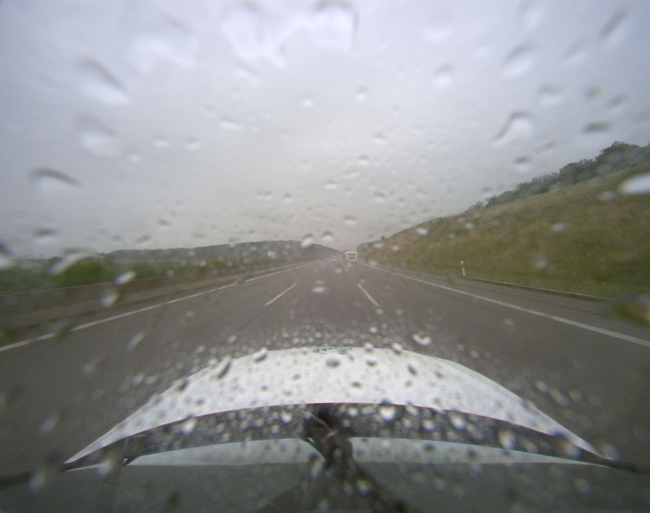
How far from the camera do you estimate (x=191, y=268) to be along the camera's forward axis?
45.8 feet

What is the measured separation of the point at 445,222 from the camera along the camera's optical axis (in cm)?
4654

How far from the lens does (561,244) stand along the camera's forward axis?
47.9ft

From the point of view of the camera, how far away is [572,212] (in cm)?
1743

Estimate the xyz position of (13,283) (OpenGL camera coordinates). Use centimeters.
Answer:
(-787, -71, -606)

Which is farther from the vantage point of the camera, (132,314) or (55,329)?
(132,314)

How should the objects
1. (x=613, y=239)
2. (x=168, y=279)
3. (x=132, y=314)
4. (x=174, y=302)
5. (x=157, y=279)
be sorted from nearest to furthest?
(x=132, y=314) → (x=174, y=302) → (x=157, y=279) → (x=168, y=279) → (x=613, y=239)

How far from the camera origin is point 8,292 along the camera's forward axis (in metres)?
5.76

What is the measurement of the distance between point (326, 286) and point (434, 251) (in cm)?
2562

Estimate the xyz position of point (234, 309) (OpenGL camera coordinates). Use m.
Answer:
(-2.83, -1.62, -7.24)

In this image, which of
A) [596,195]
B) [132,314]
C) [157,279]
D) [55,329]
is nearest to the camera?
[55,329]

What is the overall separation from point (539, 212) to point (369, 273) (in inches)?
612

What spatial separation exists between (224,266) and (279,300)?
10089 millimetres

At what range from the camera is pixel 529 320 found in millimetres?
5510

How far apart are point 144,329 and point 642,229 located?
2005cm

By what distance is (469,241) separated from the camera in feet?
88.7

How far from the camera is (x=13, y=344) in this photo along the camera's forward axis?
15.0ft

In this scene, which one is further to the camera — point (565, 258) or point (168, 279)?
point (565, 258)

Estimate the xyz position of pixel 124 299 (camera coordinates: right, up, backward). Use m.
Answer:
(-6.97, -1.48, -8.26)

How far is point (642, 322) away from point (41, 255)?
1467 cm

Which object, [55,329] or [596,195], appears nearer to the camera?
[55,329]

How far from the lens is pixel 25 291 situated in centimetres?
605

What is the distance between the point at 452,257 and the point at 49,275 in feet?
91.7
